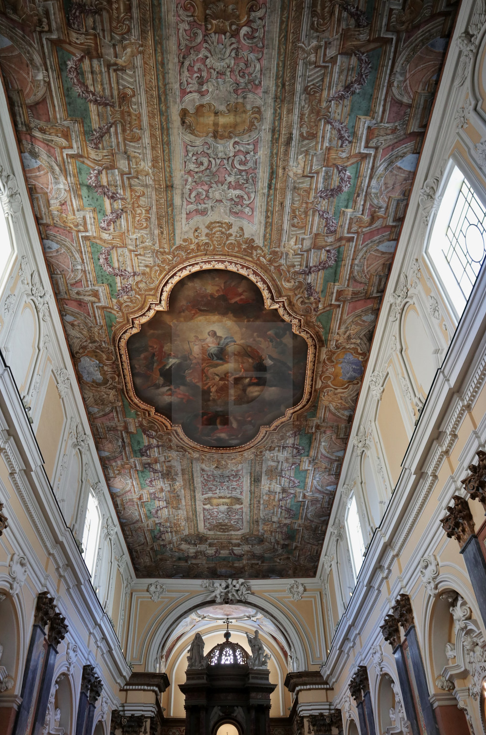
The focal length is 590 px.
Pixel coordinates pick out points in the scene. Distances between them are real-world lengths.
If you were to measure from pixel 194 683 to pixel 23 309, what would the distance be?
19364mm

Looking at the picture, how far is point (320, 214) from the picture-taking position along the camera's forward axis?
440 inches

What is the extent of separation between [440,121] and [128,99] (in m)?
4.93

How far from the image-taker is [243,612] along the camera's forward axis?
90.2 ft

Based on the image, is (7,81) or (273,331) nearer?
(7,81)

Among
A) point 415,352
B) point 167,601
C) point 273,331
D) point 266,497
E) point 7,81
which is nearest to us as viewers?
point 7,81

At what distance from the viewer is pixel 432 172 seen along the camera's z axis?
976 cm

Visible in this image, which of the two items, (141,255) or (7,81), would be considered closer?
(7,81)

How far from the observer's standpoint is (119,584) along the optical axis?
64.8 ft

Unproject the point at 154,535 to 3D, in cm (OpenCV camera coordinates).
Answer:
(-298, 571, 1982)

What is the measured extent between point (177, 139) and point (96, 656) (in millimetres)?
13555

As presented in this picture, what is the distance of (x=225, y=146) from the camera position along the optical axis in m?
10.4

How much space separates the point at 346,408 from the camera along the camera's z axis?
14.9 m

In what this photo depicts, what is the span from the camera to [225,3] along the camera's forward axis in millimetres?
8778

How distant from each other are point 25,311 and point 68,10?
485 centimetres

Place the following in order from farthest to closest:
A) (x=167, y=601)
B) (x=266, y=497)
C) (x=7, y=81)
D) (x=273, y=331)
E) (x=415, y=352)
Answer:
(x=167, y=601) > (x=266, y=497) > (x=273, y=331) > (x=415, y=352) > (x=7, y=81)

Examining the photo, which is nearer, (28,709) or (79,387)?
(28,709)

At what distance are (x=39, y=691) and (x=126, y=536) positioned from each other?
348 inches

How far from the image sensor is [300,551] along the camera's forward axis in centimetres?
2086

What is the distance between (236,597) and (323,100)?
1773cm

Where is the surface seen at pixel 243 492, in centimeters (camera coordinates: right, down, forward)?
(0, 384, 1799)

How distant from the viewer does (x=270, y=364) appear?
46.2 ft

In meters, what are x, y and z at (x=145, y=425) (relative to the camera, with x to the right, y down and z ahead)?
(-2.54, 1.51, 15.31)
